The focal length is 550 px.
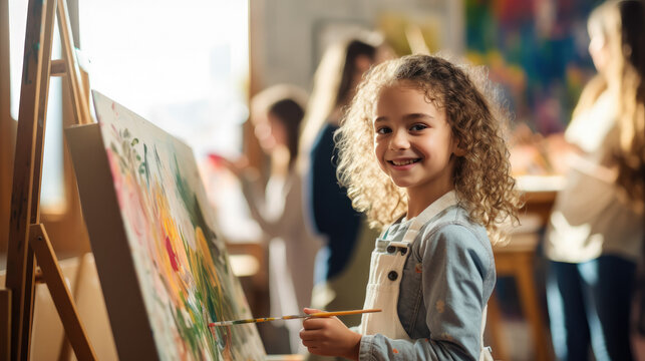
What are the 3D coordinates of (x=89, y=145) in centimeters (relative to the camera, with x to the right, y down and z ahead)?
(-24, -4, 56)

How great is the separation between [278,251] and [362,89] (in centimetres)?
165

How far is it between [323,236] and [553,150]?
253 centimetres

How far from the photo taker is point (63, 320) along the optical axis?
774 millimetres

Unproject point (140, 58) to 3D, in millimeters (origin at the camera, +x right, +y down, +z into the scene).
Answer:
(-1126, -756, 3424)

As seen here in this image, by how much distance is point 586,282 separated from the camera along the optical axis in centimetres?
193

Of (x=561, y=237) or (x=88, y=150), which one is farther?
(x=561, y=237)

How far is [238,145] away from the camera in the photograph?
3777mm

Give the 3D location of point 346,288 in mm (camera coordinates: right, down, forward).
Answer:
(62, 276, 1411)

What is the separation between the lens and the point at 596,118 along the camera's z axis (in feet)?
6.16

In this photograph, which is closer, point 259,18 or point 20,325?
point 20,325

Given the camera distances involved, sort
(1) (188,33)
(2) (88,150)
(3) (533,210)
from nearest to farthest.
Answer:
(2) (88,150) < (3) (533,210) < (1) (188,33)

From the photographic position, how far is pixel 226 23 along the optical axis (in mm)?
3691

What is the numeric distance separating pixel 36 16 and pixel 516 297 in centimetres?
356

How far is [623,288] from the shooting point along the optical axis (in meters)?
1.82

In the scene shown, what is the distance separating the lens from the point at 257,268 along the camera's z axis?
3666 millimetres

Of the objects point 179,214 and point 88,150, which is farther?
point 179,214

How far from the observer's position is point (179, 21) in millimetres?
3592

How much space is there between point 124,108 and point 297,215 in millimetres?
1366

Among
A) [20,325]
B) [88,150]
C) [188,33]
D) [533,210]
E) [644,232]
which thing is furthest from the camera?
[188,33]

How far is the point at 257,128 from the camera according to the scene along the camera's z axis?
2.78m

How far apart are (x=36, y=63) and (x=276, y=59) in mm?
3115

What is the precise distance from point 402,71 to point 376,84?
0.06 meters
